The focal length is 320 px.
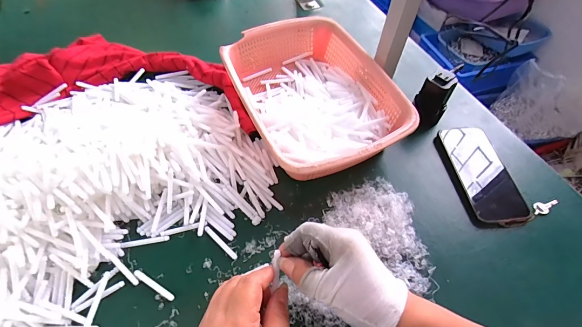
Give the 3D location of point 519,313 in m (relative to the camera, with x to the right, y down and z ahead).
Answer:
(0.262, 0.172, 0.364)

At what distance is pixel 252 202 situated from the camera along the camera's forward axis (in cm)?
43.4

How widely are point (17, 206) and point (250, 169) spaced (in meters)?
0.280

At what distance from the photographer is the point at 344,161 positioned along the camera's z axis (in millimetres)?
395

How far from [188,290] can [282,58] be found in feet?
1.355

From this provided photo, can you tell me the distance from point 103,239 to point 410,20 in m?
0.513

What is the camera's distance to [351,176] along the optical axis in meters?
0.464

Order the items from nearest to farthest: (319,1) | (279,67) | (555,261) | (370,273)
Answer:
(370,273), (555,261), (279,67), (319,1)

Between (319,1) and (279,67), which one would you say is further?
(319,1)

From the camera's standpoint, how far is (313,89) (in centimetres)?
52.8

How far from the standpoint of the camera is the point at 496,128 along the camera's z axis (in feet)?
1.688

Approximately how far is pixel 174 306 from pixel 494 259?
39.2 centimetres

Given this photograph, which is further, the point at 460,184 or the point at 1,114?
the point at 1,114

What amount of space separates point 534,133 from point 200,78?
1.295 metres

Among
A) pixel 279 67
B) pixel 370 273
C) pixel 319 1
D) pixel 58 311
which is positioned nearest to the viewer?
pixel 370 273

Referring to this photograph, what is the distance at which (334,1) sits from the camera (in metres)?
0.712

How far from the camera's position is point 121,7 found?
0.714 m

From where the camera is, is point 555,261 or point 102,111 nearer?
point 555,261

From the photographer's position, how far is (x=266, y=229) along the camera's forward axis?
416 millimetres

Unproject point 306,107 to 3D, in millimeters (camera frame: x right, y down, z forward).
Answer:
(25, -89, 500)

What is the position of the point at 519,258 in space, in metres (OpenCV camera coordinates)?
(0.284, 0.119, 0.394)

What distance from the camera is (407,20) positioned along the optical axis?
1.515 feet

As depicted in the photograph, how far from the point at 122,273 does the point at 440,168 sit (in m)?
0.458
